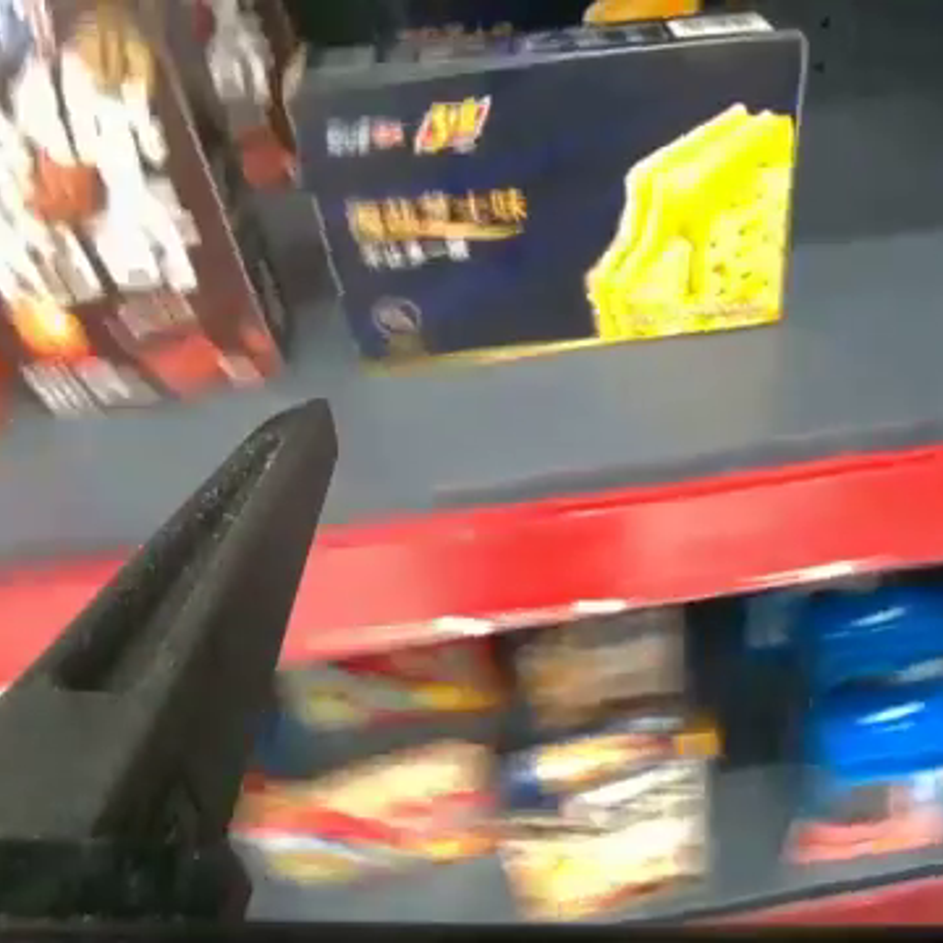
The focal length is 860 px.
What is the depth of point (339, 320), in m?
0.336
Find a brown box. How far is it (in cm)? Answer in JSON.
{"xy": [37, 134], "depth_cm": 24.1}
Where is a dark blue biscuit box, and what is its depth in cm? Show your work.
Pixel: (551, 168)
Edge pixels: (319, 209), (792, 167)
Apparent size = sqrt((792 - 319)**2 + (209 - 167)**2) = 475 px
Physical size ~ 15.5 cm
Depth = focal length * physical size / apparent size = 860 * 15.5 / 475 = 28.1 cm
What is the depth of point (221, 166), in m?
0.268
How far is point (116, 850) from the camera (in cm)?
6.6
